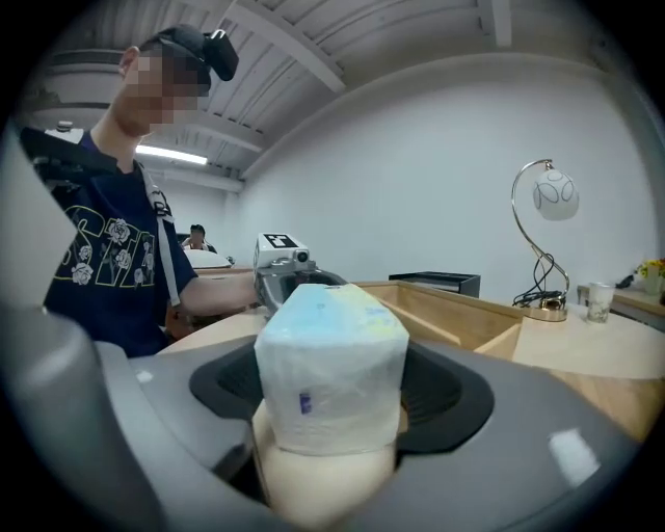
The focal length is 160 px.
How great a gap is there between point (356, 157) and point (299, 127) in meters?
0.763

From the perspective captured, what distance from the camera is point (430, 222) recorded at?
2.387ft

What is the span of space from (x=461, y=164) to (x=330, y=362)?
39.70 inches

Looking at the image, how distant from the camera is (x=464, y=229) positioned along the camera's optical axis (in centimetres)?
63.2

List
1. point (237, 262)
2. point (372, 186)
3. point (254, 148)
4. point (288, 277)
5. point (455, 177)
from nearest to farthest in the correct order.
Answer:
point (288, 277) < point (455, 177) < point (372, 186) < point (254, 148) < point (237, 262)

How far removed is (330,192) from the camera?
1.063 meters

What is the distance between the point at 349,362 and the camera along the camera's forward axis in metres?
0.061

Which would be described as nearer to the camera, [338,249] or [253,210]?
[338,249]

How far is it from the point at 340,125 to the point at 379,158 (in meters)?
0.481

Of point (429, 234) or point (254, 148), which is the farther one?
point (254, 148)

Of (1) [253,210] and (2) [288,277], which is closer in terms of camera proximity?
(2) [288,277]

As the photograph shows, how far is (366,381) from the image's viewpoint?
6.0 cm

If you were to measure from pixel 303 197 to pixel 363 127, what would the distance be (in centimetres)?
69.1

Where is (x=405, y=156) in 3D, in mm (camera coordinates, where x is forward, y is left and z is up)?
(750, -415, 614)

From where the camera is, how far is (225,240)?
1952 millimetres

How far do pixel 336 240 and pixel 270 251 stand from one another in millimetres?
838

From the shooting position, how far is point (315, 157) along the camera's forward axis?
1.119m

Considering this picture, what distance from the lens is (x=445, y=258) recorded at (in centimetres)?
70.2

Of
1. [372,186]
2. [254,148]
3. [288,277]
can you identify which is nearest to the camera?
[288,277]

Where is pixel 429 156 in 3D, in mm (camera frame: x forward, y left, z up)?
(677, -524, 584)

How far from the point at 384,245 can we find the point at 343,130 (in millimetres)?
909

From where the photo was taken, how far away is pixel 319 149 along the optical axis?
108.7 cm

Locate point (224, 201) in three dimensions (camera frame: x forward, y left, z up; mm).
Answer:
(1892, 1540, 891)
